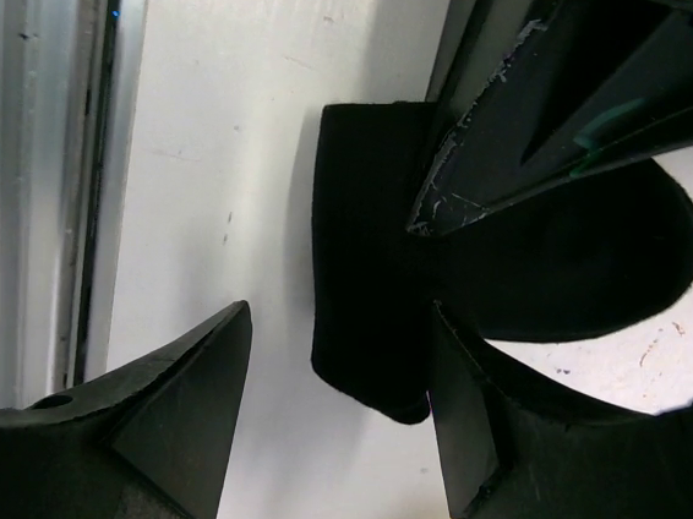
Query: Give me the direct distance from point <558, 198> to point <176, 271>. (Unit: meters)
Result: 0.134 meters
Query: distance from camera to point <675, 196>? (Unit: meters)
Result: 0.167 meters
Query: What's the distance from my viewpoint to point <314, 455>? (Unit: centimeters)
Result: 20.5 centimeters
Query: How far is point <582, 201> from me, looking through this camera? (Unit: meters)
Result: 0.166 meters
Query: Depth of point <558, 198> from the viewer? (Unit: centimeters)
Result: 16.5 centimeters
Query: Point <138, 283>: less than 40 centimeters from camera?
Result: Yes
